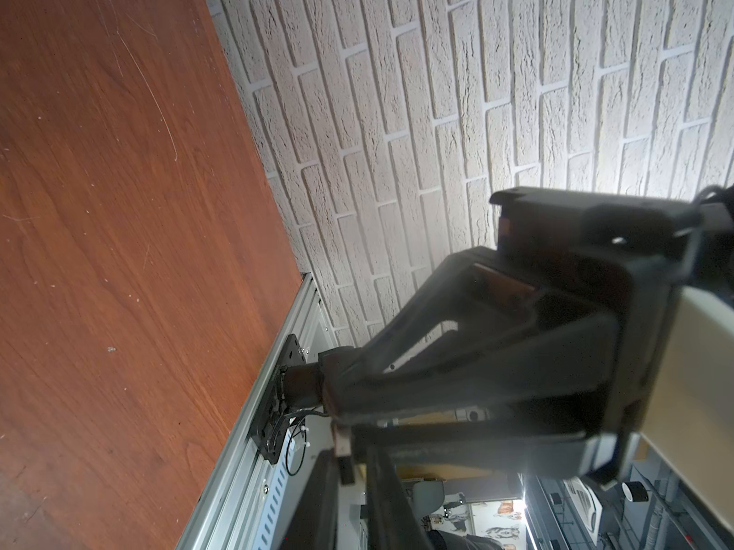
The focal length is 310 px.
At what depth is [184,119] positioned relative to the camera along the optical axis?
377mm

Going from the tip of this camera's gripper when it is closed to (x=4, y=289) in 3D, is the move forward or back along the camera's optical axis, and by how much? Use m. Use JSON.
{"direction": "forward", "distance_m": 0.082}

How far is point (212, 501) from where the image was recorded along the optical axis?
0.29 m

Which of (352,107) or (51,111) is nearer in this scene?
(51,111)

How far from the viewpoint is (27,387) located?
17.6cm

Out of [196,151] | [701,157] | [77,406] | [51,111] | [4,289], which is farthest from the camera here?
[701,157]

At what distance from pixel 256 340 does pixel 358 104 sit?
1.412 feet

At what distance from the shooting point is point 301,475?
0.48 m

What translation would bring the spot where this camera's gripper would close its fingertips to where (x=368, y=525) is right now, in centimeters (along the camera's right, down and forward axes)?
(0.4, 0.0, -2.5)

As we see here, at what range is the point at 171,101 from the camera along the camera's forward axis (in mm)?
362

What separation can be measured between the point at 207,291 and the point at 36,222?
169 millimetres

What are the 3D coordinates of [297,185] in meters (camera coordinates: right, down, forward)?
(-0.147, -0.173, 0.643)

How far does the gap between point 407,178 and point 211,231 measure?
1.276 feet

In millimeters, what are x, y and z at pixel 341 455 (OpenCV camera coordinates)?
(-8, 53, 95)

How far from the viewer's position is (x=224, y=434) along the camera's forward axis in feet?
1.10

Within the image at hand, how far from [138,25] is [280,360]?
0.42 metres

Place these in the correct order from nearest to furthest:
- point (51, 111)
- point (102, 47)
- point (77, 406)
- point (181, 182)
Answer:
1. point (77, 406)
2. point (51, 111)
3. point (102, 47)
4. point (181, 182)

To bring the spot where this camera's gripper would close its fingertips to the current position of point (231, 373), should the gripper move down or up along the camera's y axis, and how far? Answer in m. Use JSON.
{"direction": "down", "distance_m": 0.061}

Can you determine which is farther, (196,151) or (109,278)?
(196,151)

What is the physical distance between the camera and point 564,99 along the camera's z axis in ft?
1.82

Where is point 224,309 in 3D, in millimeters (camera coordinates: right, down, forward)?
(-180, 42, 382)

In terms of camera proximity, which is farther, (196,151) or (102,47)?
(196,151)

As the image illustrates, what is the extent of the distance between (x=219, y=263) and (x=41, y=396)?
0.23m

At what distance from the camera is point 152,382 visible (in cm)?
26.1

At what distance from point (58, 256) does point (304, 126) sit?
47.3cm

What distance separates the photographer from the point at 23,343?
179mm

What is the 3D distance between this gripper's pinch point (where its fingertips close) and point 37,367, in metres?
0.22
